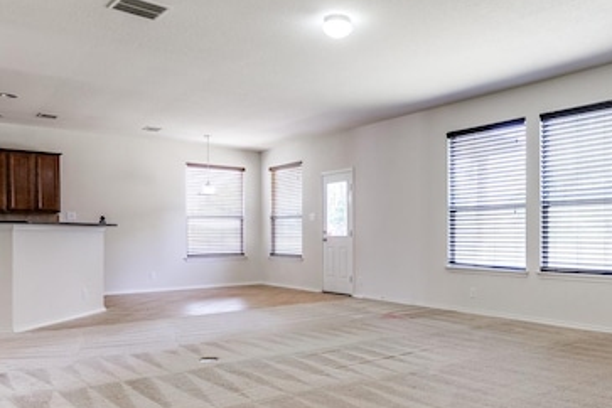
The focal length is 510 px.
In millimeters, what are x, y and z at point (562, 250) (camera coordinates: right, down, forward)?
(2903, 525, 5401)

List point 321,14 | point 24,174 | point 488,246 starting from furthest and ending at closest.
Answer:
1. point 24,174
2. point 488,246
3. point 321,14

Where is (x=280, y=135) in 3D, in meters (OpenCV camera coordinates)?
(-0.41, -1.23, 9.64)

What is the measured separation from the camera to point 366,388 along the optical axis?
334 centimetres

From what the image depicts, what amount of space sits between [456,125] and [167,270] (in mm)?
6183

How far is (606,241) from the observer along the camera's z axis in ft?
16.4

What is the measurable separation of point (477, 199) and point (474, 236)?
0.49 m

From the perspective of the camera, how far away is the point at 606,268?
16.3 ft

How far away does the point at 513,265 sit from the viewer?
596cm

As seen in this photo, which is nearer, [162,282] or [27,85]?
[27,85]

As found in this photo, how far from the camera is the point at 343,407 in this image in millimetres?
2992

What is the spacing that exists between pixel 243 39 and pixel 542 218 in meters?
3.75

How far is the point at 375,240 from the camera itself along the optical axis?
806cm

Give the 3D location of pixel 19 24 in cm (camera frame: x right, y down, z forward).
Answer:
(-239, -151, 482)

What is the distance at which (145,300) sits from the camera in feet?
27.9

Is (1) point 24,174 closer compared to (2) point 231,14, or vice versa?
(2) point 231,14

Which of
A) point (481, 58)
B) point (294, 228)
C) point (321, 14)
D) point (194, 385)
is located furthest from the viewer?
point (294, 228)

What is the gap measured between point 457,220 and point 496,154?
41.3 inches

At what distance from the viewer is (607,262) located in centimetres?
497

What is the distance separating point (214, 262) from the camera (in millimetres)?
10672

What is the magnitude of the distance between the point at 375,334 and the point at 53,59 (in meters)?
4.33

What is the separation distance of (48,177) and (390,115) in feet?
18.2

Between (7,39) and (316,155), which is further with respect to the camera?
(316,155)
